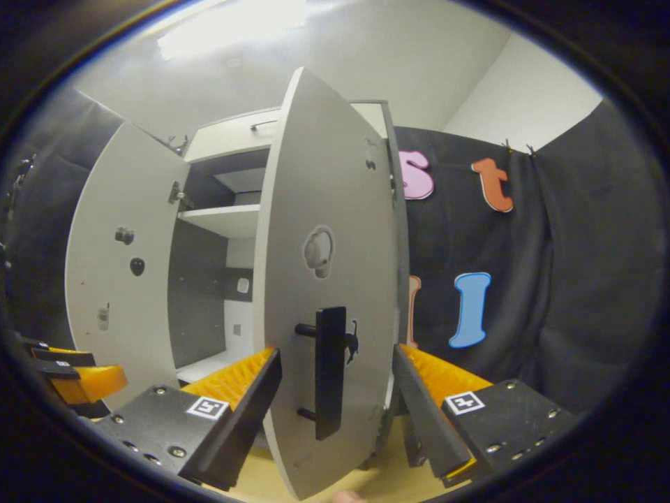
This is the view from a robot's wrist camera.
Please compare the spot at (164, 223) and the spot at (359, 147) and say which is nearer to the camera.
The spot at (359, 147)

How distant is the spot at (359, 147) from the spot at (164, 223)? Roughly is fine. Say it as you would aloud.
Forty-three centimetres

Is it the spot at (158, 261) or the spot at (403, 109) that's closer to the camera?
The spot at (158, 261)

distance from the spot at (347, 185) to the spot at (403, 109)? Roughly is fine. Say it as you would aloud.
Two hundred sixteen centimetres

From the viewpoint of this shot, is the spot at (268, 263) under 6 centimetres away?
Nope

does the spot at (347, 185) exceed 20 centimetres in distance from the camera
Yep

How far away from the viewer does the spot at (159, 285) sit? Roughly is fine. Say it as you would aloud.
Thirty-seven centimetres

